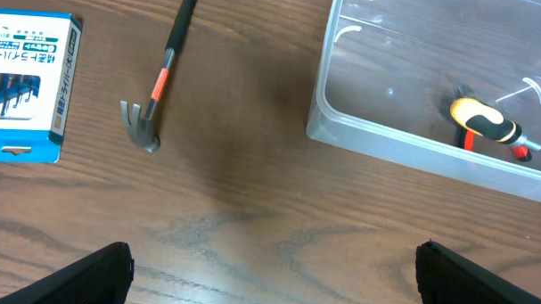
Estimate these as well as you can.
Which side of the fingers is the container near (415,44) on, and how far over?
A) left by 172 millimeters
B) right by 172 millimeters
B

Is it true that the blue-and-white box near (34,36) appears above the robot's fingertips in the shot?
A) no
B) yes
B

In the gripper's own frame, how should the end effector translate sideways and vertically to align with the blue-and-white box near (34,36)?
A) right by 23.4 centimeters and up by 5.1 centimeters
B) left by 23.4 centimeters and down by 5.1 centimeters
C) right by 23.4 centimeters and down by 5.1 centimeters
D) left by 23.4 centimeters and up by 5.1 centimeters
D

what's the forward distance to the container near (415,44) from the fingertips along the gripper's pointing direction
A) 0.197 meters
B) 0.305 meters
B

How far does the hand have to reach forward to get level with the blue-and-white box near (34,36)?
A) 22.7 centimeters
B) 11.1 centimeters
A

